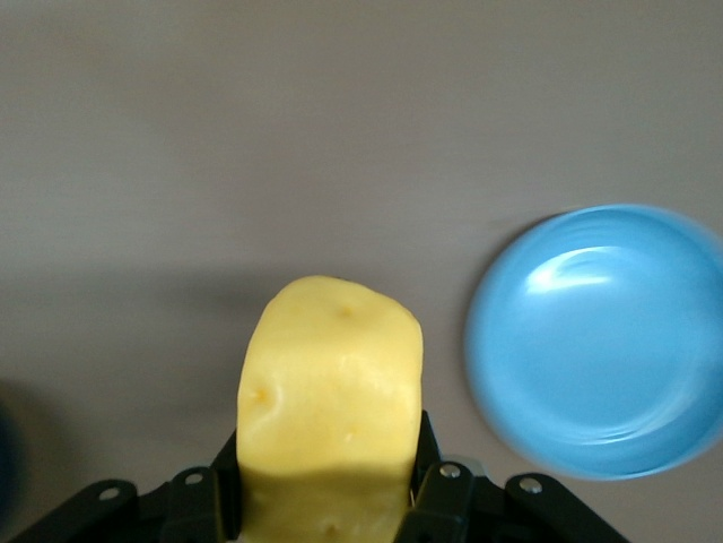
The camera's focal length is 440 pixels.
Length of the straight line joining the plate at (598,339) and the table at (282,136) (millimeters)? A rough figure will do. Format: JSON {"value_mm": 279}
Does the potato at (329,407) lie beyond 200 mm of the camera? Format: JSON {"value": false}
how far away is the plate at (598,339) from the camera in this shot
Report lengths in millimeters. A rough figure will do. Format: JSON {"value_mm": 318}
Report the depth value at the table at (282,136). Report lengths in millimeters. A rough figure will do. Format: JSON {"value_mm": 331}
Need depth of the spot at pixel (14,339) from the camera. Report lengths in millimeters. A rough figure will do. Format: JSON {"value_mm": 343}
